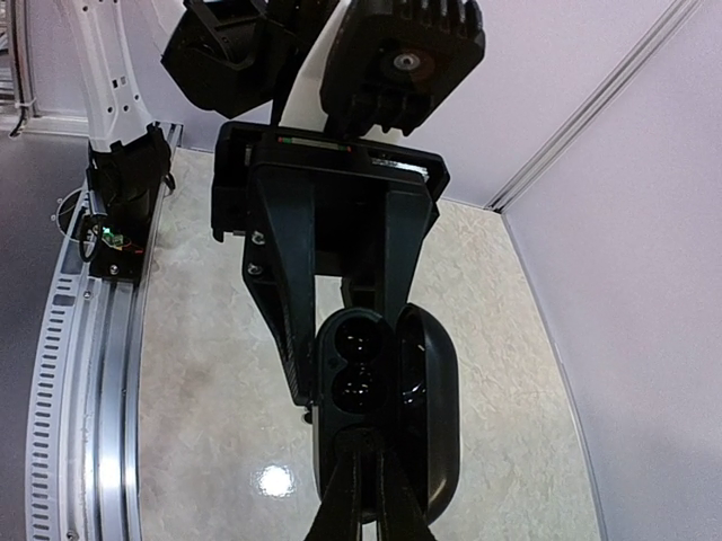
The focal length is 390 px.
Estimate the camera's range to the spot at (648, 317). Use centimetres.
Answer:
It's about 54.1 cm away.
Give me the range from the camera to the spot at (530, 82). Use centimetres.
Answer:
61.7 cm from the camera.
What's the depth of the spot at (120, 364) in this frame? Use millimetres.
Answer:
Somewhere near 361 mm.
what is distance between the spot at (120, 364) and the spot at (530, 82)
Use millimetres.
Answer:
About 784 mm, straight-line.
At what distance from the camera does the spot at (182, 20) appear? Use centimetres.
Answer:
Close to 19.3 cm.
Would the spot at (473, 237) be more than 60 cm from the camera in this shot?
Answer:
Yep.
